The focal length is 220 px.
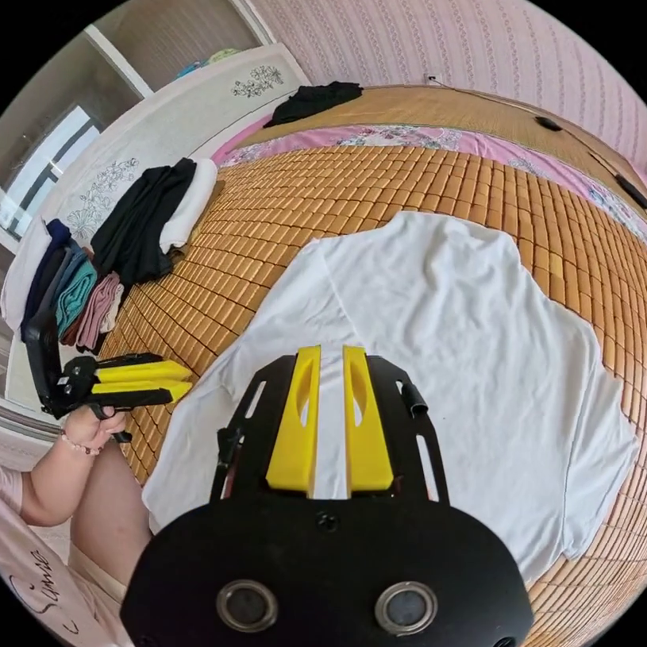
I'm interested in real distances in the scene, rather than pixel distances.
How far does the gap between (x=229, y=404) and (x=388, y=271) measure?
0.253 metres

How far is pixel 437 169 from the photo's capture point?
13.13 inches

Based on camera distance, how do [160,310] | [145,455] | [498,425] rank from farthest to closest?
1. [160,310]
2. [145,455]
3. [498,425]

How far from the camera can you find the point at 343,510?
0.042 m

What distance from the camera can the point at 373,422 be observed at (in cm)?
7.1

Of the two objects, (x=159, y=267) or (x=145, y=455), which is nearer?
(x=145, y=455)

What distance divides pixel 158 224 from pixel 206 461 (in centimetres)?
49.6

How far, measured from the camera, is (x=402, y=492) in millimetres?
48

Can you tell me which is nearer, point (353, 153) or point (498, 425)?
point (498, 425)

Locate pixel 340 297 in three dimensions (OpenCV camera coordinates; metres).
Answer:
(0.021, -0.032, 0.267)

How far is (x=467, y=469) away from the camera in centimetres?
14.2

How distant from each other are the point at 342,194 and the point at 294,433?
402mm

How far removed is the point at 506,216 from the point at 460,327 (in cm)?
21.3

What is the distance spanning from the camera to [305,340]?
25.4 centimetres

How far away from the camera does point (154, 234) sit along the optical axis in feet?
1.323

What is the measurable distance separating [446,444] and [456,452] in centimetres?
1.2

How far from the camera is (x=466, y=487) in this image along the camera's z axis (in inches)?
5.31

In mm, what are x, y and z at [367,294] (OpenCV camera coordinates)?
(51, -34, 257)

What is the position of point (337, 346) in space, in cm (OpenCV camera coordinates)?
(1.5, 2.5, 23.9)

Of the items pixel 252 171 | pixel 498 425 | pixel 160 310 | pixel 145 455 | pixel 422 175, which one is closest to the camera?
pixel 498 425

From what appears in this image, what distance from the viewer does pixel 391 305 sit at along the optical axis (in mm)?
241

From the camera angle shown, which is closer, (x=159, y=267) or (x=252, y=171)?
(x=159, y=267)
